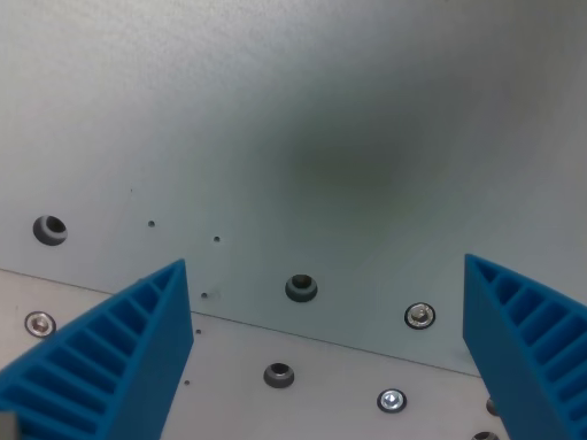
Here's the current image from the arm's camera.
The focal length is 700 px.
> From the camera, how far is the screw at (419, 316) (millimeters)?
398 mm
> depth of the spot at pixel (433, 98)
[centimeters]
34.8 cm
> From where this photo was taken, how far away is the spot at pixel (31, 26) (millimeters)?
342 mm
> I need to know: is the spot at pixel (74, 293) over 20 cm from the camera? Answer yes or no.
Yes
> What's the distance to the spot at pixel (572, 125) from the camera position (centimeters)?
35.2 cm
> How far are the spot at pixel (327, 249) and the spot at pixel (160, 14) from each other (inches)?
5.8 in
